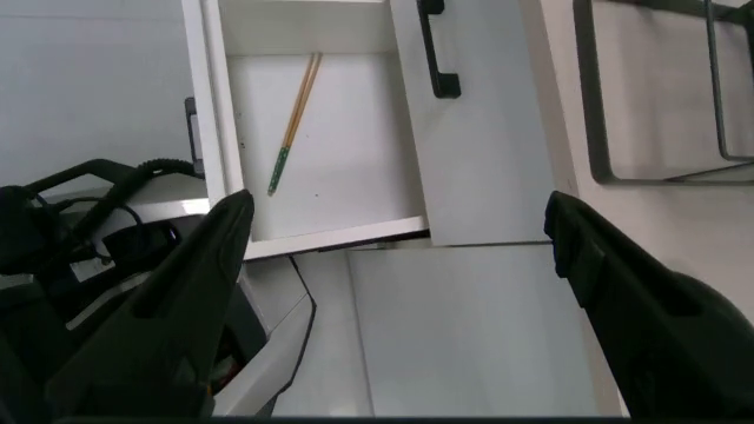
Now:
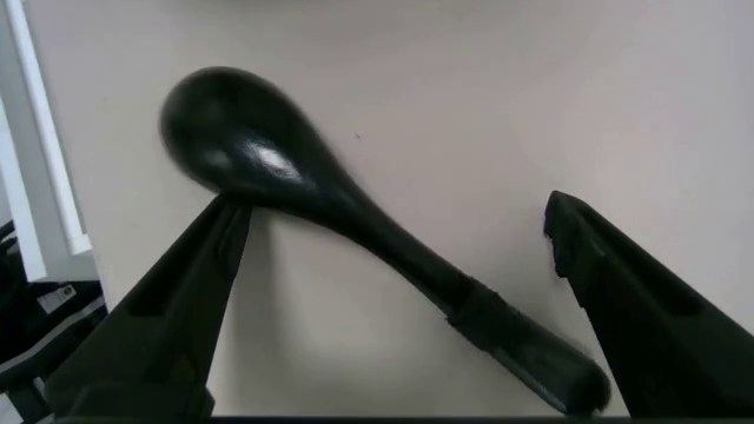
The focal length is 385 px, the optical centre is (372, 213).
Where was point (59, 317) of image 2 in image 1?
[93, 287]
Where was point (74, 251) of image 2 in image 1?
[247, 256]
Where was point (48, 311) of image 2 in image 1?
[81, 279]
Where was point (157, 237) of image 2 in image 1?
hidden
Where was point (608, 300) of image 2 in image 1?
on the gripper
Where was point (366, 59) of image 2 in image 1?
[727, 261]
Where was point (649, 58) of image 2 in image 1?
out of view
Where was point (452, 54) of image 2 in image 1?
out of view
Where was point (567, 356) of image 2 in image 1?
out of view
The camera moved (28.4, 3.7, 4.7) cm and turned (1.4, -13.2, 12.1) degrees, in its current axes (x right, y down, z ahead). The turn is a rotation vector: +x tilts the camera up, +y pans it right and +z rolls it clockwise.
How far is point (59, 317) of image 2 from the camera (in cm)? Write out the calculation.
Same point in image 1: (93, 287)
Lens distortion: small
With the camera's turn undone = (93, 287) rotated by (-1.4, 13.2, -12.1) degrees = (228, 329)
Shift in x = 228 − 59 = 169 px
Pixels from centre = 228 − 372 = -144 px
Depth = (focal length × move right − pixels from centre × move ahead) / shift = (385 × 28.4 − (-144) × 4.7) / 169 = (10934 − (-676.8)) / 169 = 11610.8 / 169 = 68.7 cm
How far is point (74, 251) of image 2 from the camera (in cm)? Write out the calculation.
Same point in image 1: (247, 256)
Lens distortion: small
With the camera's turn undone = (247, 256) rotated by (-1.4, 13.2, -12.1) degrees = (351, 279)
Shift in x = 351 − 74 = 277 px
Pixels from centre = 351 − 372 = -21 px
Depth = (focal length × move right − pixels from centre × move ahead) / shift = (385 × 28.4 − (-21) × 4.7) / 277 = (10934 − (-98.7)) / 277 = 11032.7 / 277 = 39.8 cm
